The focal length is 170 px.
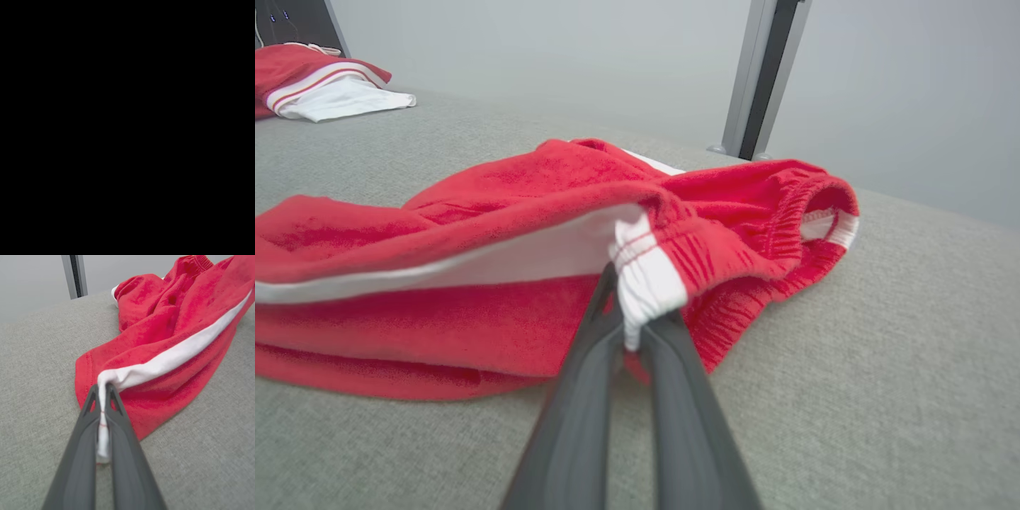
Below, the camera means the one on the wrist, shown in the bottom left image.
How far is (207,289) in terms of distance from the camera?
7.27 inches

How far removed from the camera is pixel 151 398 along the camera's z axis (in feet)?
0.442

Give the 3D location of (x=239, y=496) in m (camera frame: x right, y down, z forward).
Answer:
(0.070, 0.072, 0.114)

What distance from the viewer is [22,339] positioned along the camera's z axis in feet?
0.722

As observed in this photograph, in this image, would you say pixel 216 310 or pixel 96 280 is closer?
pixel 216 310

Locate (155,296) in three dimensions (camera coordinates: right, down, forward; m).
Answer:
(0.034, -0.106, 0.213)

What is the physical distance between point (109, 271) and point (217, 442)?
2.302 ft

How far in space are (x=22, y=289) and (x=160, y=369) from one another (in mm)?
602

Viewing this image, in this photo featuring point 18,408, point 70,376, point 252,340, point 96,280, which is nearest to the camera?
point 18,408

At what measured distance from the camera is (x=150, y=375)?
11.3cm

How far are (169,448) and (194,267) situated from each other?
293 mm

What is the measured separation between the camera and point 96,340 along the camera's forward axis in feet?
0.687

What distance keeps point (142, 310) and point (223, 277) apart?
3.34 inches

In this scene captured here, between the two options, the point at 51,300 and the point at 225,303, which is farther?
the point at 51,300

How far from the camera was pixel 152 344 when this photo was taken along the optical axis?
12.6 centimetres

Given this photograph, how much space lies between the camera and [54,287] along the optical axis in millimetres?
556

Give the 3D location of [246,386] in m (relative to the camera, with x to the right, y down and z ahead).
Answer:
(0.108, 0.004, 0.168)

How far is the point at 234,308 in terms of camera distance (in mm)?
147

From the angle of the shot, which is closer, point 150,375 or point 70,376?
point 150,375

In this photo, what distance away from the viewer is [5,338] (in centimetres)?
22.9

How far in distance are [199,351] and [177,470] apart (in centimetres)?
8.5

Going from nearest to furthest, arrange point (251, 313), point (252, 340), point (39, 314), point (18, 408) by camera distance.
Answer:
1. point (18, 408)
2. point (252, 340)
3. point (251, 313)
4. point (39, 314)

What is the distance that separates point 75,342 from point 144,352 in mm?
118
